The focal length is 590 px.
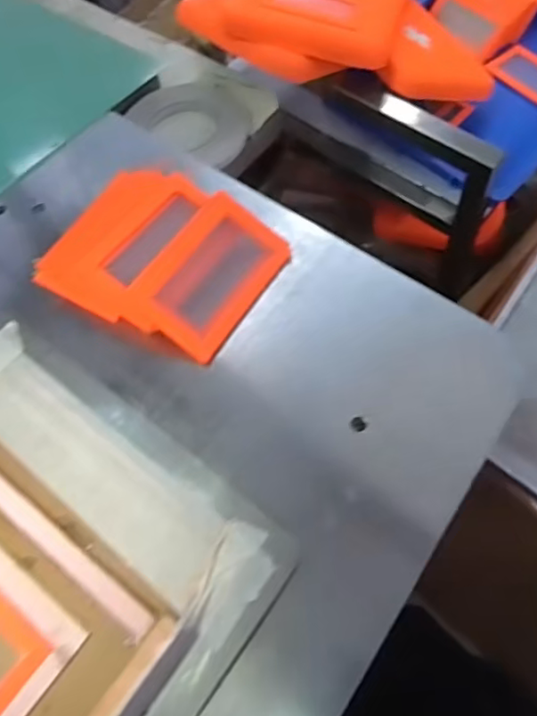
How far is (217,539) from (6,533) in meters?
0.115

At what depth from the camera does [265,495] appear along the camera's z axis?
350 mm

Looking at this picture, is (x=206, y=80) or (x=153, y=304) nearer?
(x=153, y=304)

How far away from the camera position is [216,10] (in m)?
0.561

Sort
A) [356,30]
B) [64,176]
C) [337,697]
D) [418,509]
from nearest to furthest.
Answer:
[337,697] < [418,509] < [64,176] < [356,30]

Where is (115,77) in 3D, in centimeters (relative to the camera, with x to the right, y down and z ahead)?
(-19.3, -35.3, 71.8)

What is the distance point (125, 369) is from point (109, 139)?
23.0 centimetres

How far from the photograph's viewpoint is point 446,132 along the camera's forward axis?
21.68 inches

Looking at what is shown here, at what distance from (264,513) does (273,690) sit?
8.3cm

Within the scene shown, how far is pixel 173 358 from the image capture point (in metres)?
0.391

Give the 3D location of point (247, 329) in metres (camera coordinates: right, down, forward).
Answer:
(-0.014, -0.021, 0.399)

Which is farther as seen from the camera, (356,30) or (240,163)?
(240,163)

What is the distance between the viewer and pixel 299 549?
1.100ft

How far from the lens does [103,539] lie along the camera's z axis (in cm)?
33.9

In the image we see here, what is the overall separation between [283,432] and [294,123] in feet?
1.604

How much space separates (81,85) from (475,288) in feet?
1.790

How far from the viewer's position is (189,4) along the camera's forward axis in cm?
58.8

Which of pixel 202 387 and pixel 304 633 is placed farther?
pixel 202 387

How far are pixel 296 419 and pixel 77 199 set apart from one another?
27.0 centimetres

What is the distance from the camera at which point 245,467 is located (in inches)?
14.09

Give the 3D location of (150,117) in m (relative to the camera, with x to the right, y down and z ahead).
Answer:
(-0.131, -0.268, 0.635)

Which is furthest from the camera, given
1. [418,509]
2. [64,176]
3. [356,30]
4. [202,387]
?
[356,30]

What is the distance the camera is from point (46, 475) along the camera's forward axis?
35.8cm
